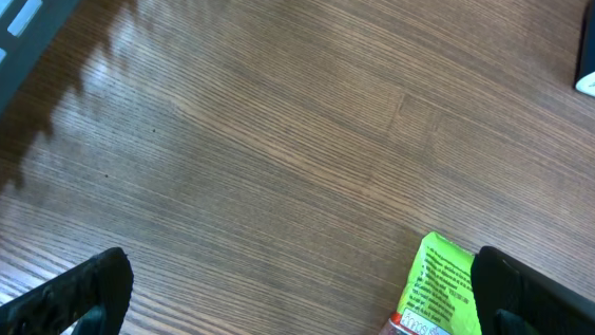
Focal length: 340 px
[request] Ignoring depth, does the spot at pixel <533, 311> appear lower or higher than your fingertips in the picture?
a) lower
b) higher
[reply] a
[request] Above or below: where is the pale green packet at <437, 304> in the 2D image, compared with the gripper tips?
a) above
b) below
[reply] b
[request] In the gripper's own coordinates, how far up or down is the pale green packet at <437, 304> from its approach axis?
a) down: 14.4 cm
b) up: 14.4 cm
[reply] a
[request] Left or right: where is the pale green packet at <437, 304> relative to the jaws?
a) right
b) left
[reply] a
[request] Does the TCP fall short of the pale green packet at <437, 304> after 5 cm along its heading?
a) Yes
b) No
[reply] a
